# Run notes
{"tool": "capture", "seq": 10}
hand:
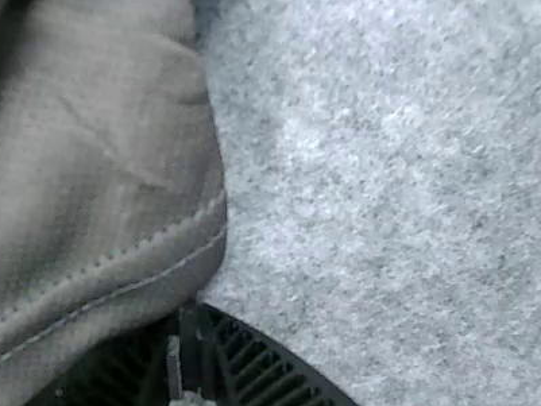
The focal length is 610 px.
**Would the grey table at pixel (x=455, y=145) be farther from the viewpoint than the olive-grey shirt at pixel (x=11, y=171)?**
yes

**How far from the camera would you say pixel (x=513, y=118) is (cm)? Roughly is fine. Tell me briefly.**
Pixel (x=513, y=118) sits 12 cm from the camera.

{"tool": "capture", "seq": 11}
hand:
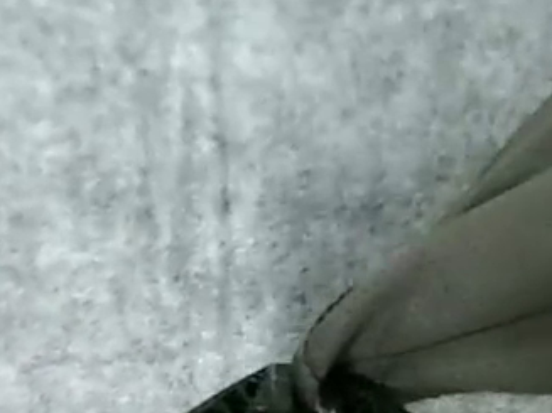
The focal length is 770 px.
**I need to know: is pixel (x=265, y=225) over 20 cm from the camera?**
no

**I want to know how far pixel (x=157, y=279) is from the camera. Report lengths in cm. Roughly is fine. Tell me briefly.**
The distance between the lens and pixel (x=157, y=279) is 13 cm.

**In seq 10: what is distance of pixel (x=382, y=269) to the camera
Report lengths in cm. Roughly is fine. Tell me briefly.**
The distance between the lens and pixel (x=382, y=269) is 12 cm.

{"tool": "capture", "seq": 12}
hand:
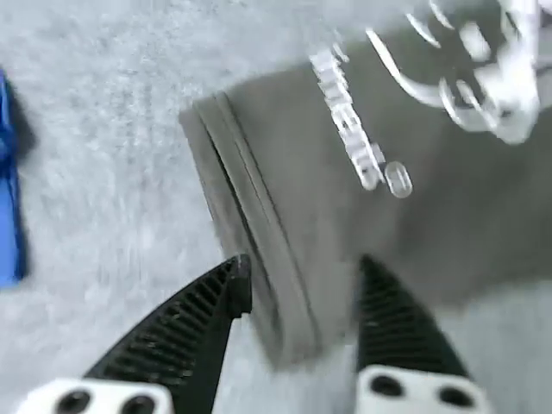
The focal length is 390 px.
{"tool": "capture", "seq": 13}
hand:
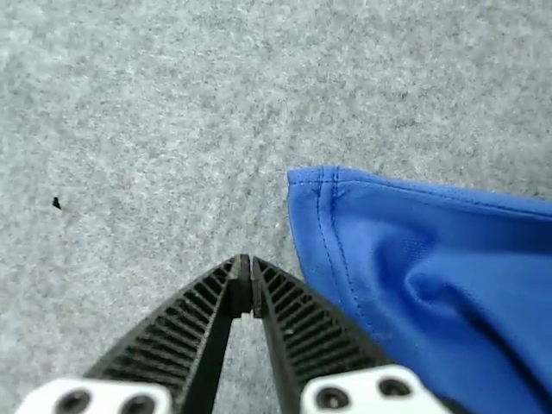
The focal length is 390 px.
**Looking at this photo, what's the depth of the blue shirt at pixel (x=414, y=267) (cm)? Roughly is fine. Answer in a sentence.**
From where the picture was taken, the blue shirt at pixel (x=414, y=267) is about 14 cm away.

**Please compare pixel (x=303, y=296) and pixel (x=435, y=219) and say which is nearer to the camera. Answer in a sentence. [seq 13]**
Of pixel (x=435, y=219) and pixel (x=303, y=296), the one nearer the lens is pixel (x=303, y=296).

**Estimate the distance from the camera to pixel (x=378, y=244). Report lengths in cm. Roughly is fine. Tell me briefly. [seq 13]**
The range from the camera to pixel (x=378, y=244) is 14 cm.

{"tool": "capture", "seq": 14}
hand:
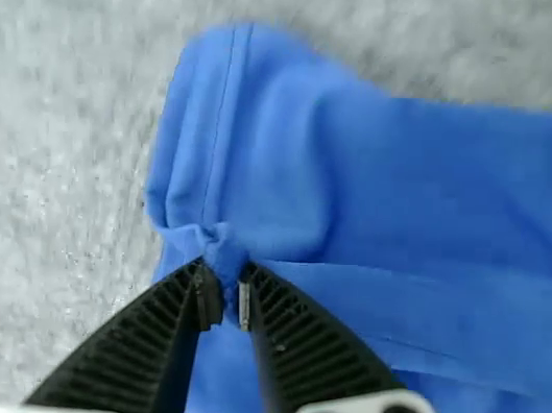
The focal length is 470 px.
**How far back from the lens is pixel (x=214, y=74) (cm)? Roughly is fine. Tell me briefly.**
Pixel (x=214, y=74) has a depth from the camera of 17 cm.

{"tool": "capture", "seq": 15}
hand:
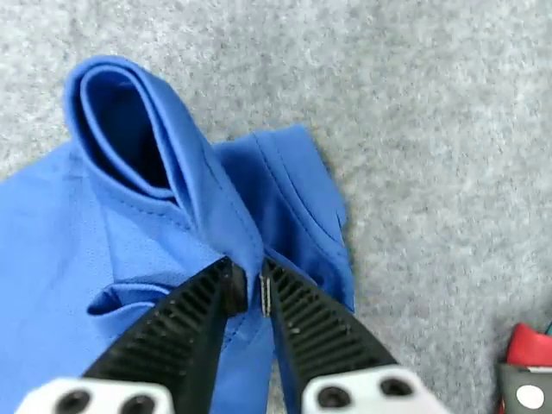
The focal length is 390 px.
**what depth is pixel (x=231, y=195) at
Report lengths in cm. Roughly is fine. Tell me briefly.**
Measured from the camera, pixel (x=231, y=195) is 13 cm away.

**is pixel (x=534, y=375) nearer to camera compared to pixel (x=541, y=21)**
yes

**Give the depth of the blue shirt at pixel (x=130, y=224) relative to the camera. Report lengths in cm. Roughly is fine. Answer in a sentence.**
Seen from the camera, the blue shirt at pixel (x=130, y=224) lies at a depth of 17 cm.

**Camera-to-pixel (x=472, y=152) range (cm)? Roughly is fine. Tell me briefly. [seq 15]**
The camera sees pixel (x=472, y=152) at a depth of 20 cm.

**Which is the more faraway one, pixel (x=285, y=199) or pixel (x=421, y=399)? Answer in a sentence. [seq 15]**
Of pixel (x=285, y=199) and pixel (x=421, y=399), the one sitting further away is pixel (x=285, y=199).

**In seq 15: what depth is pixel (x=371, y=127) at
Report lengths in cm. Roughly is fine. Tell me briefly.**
Measured from the camera, pixel (x=371, y=127) is 19 cm away.

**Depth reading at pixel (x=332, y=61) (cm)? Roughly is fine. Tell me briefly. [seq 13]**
The camera sees pixel (x=332, y=61) at a depth of 17 cm.

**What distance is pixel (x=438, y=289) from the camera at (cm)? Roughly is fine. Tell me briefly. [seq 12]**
Pixel (x=438, y=289) appears at a camera distance of 21 cm.

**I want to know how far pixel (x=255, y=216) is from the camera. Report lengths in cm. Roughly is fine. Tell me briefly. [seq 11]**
Pixel (x=255, y=216) sits 12 cm from the camera.

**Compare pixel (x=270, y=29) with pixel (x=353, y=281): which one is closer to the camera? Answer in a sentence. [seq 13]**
Measured from the camera, the closer of pixel (x=270, y=29) and pixel (x=353, y=281) is pixel (x=353, y=281).

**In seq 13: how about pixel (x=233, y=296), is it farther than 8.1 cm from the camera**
yes

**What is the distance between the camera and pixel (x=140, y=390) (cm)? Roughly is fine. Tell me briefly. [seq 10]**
The camera's distance to pixel (x=140, y=390) comes out to 10 cm.

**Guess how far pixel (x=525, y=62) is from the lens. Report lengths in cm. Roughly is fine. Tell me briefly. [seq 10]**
The camera's distance to pixel (x=525, y=62) comes out to 12 cm.

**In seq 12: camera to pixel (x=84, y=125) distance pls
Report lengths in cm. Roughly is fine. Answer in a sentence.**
The estimated depth of pixel (x=84, y=125) from the camera is 23 cm.

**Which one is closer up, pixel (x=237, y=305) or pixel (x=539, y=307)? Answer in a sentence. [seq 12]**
Between pixel (x=539, y=307) and pixel (x=237, y=305), the nearer to the camera turns out to be pixel (x=237, y=305).

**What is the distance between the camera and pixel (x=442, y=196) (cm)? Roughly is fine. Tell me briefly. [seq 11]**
The range from the camera to pixel (x=442, y=196) is 12 cm.

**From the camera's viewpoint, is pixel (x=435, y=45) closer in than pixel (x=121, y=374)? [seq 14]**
no

